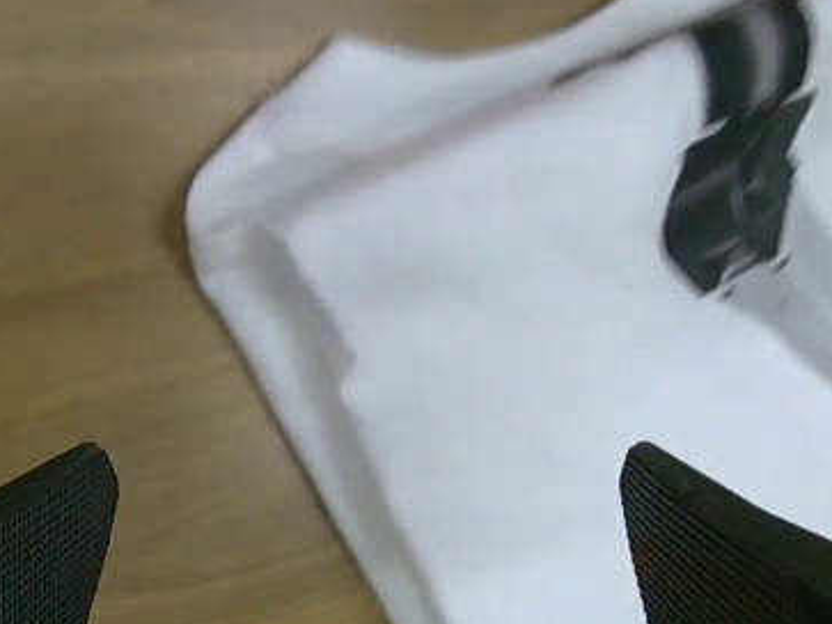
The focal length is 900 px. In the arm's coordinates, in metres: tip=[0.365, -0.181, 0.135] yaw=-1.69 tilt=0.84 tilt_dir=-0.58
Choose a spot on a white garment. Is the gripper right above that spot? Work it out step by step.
White garment: at (448, 287)
Going straight down, the gripper lands at: (201, 367)
Error right in the image ≈ 0.060 m
Error up in the image ≈ 0.022 m
Image right, in the arm's axes = (cos(yaw), sin(yaw)) = (cos(-1.69), sin(-1.69)) = (-0.119, -0.993)
Image up, in the arm's axes = (-sin(yaw), cos(yaw)) = (0.993, -0.119)
Move = error right · image right + error up · image up = 0.060 · (-0.119, -0.993) + 0.022 · (0.993, -0.119) = (0.015, -0.062) m
Goal = tip + move = (0.365, -0.181) + (0.015, -0.062) = (0.380, -0.243) m
Distance to move = √(0.015² + (-0.062)²) = 0.064 m
Lined up (within 0.02 m)? 0.064 ≥ 0.02, so no
